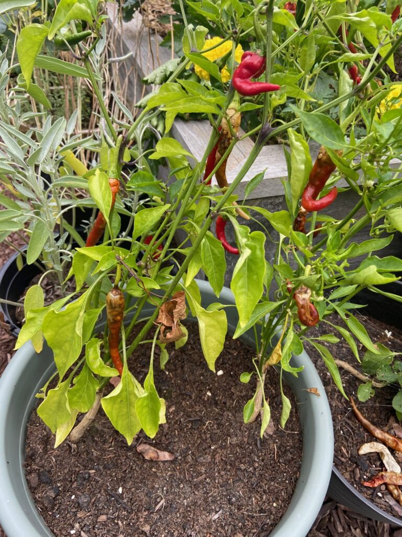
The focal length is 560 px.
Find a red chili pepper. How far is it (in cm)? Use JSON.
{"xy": [114, 325], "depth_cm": 61.1}
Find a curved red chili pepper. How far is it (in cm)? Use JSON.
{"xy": [319, 183], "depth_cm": 56.1}
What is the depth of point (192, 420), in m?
0.783
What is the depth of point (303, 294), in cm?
54.5
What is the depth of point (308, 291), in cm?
54.6
